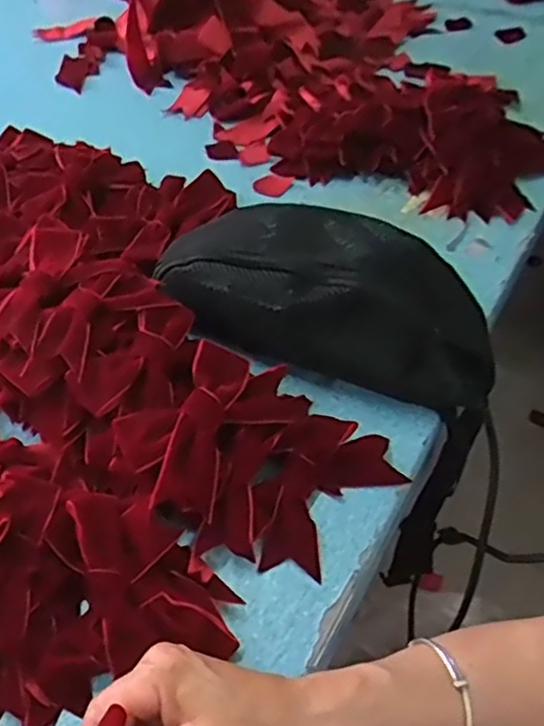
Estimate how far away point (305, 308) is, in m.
0.518
